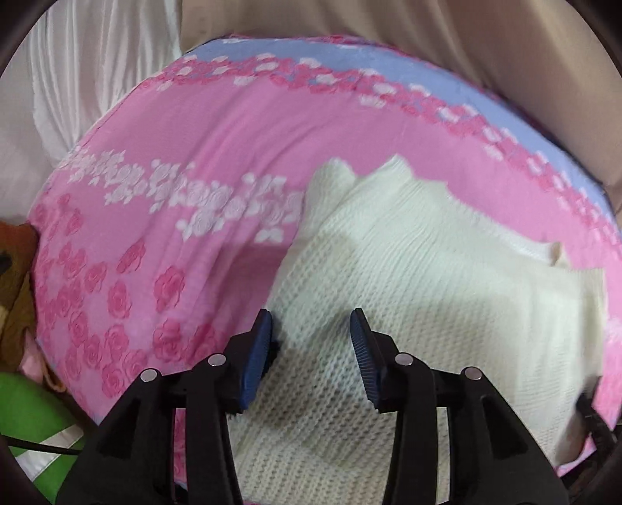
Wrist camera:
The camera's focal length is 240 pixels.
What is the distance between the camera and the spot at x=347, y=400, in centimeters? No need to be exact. 10
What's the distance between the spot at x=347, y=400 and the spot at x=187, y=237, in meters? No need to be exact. 0.16
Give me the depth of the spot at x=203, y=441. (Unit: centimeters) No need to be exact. 4
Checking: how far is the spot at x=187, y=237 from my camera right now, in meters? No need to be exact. 0.18
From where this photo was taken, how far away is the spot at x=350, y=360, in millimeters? 106
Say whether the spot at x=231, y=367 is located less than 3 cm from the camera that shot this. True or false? false
